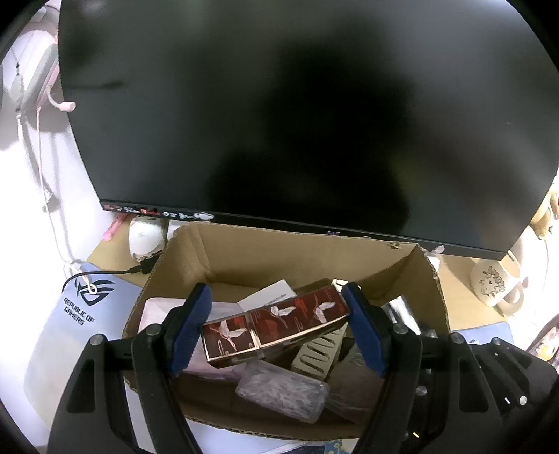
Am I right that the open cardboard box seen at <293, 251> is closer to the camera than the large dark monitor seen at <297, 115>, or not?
nope

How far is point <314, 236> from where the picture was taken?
It's roughly 18.5 centimeters from the lens.

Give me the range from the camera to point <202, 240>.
I'd say 20.8 centimeters.

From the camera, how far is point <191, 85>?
Somewhere near 12.2 centimeters.

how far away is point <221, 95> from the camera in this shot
The camera is 12.8 centimeters from point <221, 95>.

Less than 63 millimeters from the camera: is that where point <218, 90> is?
nope

